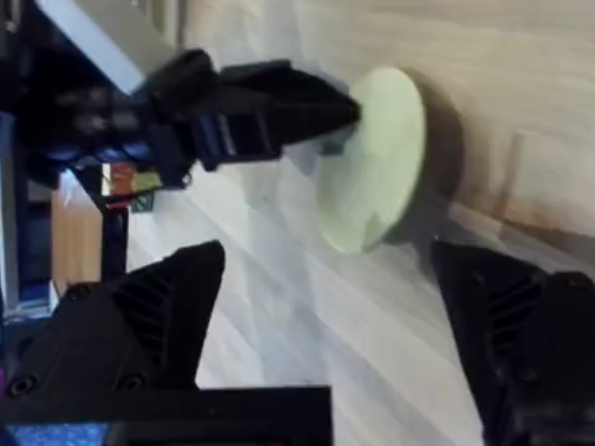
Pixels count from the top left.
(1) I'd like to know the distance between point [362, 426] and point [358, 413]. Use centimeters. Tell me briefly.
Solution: Point [362, 426] and point [358, 413] sit about 1.0 cm from each other.
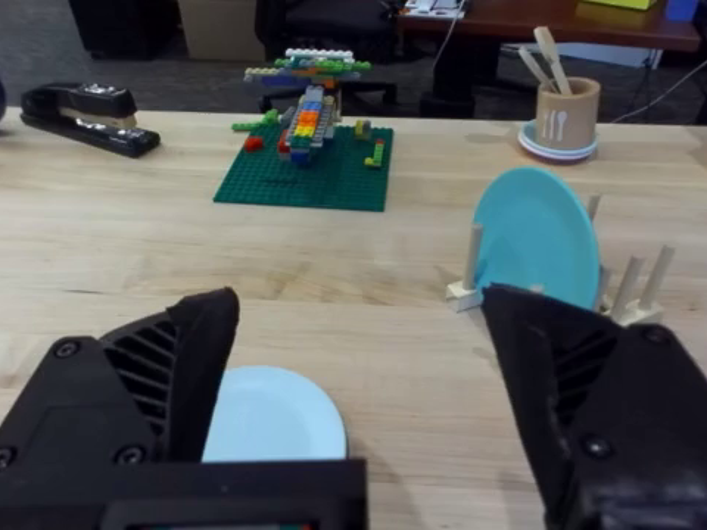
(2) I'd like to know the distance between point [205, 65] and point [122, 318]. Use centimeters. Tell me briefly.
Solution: Point [205, 65] and point [122, 318] sit about 284.9 cm from each other.
